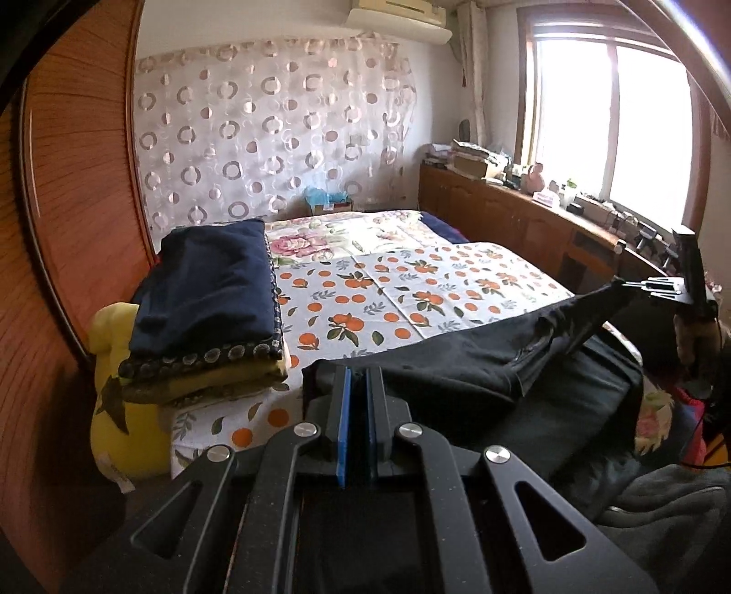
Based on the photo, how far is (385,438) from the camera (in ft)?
0.23

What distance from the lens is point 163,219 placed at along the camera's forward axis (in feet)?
5.44

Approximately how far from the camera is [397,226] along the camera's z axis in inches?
54.19

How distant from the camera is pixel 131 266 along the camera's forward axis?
819 mm

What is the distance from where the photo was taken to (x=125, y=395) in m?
0.20

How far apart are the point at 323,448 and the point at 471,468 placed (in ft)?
0.13

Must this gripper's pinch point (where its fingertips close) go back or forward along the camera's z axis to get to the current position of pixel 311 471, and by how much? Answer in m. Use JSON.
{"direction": "back", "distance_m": 0.069}

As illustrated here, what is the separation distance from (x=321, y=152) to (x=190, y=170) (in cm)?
97.8

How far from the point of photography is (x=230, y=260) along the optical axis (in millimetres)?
316

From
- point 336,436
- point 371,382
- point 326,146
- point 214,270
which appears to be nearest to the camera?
point 336,436

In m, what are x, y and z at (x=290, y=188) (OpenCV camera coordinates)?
(-0.509, -0.895, 1.939)

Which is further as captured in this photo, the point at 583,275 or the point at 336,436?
the point at 583,275

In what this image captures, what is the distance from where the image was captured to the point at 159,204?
1.59 meters

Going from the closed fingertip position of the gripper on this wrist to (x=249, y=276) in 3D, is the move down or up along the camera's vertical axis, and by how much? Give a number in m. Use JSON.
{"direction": "up", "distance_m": 0.069}

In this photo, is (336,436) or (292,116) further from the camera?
(292,116)

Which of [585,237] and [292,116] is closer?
[585,237]

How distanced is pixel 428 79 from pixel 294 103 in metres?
1.15

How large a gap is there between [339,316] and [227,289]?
0.15 m

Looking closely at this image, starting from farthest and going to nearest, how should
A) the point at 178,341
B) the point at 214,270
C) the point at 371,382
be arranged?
the point at 214,270 > the point at 178,341 > the point at 371,382

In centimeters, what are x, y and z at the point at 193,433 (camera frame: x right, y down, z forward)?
(-15.2, 11.6, 20.9)

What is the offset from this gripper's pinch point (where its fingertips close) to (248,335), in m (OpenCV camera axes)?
(-0.098, -0.010, 0.108)

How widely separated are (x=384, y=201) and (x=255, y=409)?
2.24 m

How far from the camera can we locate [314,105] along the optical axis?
5.339ft

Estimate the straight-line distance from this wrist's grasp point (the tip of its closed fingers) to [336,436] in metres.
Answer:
0.06

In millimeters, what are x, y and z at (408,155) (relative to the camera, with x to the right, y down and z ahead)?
(414, -1267, 2078)

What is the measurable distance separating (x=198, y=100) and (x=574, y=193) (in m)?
2.55

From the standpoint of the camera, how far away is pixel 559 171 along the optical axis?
54.19 inches
